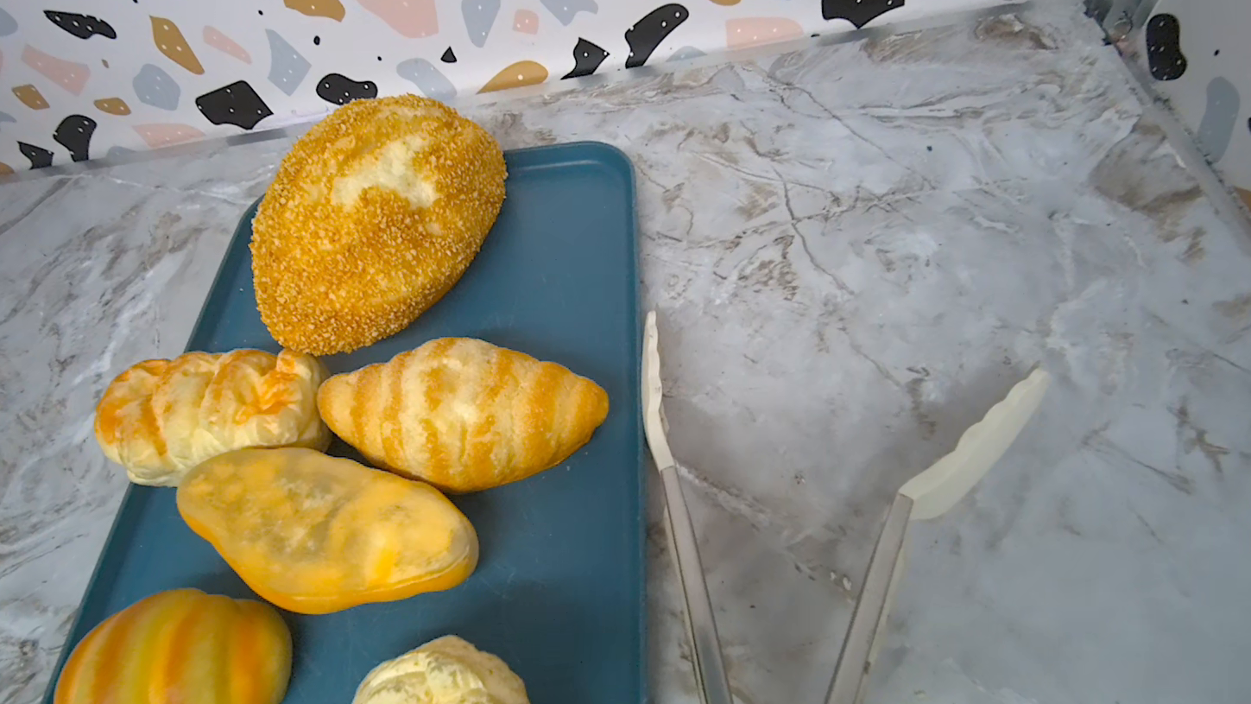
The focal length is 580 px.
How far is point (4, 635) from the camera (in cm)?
29.4
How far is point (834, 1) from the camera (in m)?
0.418
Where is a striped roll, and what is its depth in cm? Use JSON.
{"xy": [464, 412], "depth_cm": 25.0}
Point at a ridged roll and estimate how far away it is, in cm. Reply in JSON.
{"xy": [173, 686], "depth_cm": 21.8}
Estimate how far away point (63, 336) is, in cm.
39.1
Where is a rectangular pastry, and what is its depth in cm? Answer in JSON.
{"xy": [203, 412], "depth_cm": 27.0}
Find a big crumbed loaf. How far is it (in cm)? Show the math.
Location: (374, 228)
Endpoints: (286, 348), (447, 107)
Apparent size = sqrt((447 - 286)**2 + (348 - 107)**2) = 290 px
Physical size ~ 14.6 cm
Depth = focal length * physical size / apparent size = 580 * 14.6 / 290 = 29.2 cm
